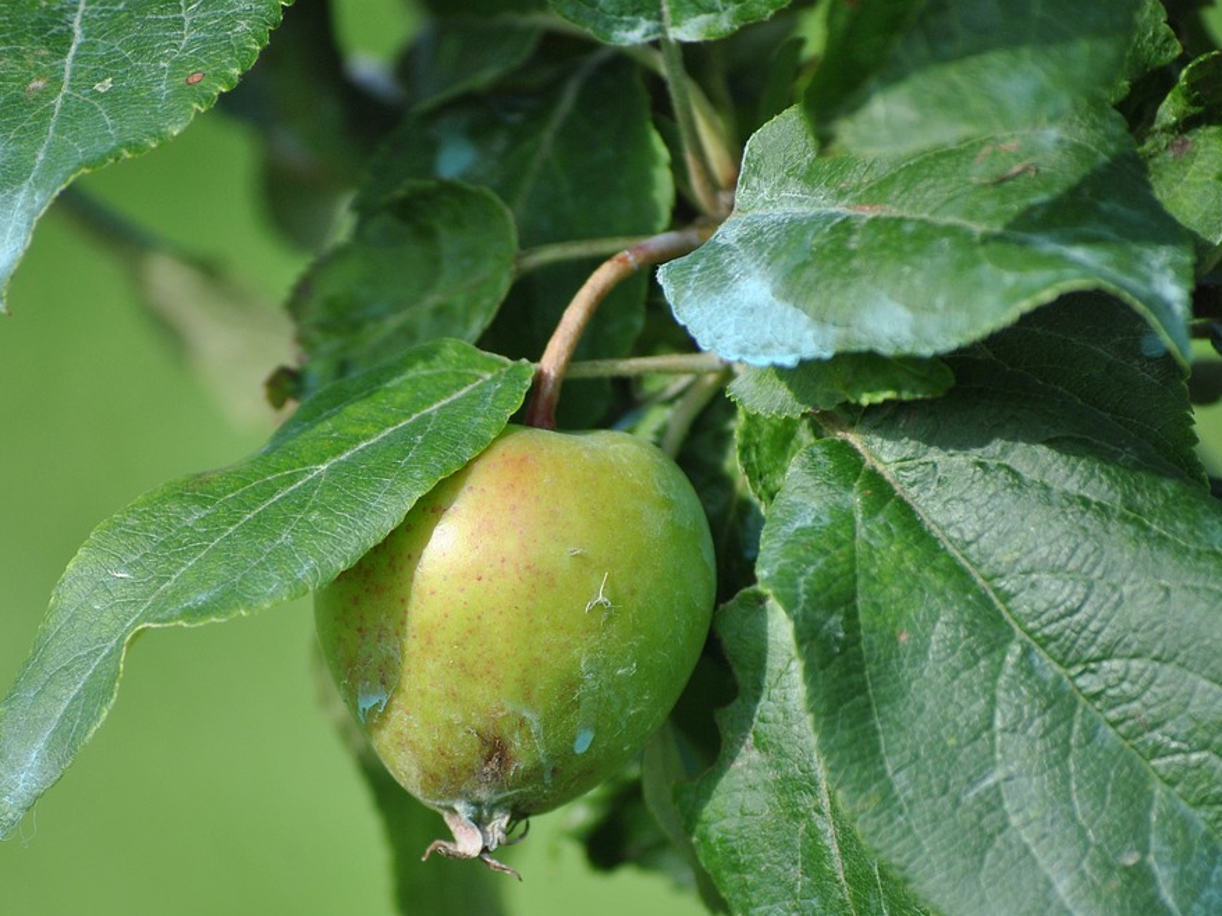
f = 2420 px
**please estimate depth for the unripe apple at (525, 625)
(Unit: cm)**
Approximately 25.3 cm.

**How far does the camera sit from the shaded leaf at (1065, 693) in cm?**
It's 24.2 cm away.

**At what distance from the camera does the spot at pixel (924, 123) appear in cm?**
Estimated at 21.0 cm.

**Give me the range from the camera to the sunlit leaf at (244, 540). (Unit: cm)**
Close to 25.0 cm.

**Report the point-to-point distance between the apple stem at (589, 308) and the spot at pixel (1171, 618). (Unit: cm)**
7.6 cm or so.

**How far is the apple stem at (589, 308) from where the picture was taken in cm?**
Roughly 27.6 cm from the viewpoint.

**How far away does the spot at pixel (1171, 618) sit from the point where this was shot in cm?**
Looks like 24.0 cm.

